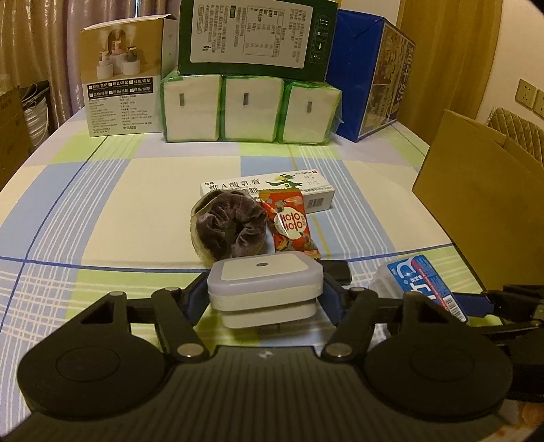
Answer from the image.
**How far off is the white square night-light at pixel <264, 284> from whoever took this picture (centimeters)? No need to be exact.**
It's 12 centimeters away.

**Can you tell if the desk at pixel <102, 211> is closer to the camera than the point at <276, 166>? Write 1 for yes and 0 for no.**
1

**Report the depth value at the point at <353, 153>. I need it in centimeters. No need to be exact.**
37 centimeters or so.

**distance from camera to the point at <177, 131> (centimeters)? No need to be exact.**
Around 32 centimeters.

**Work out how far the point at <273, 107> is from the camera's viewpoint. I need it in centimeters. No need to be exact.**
33 centimeters or so.

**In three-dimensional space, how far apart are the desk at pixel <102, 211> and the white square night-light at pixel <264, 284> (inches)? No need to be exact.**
approx 8 inches

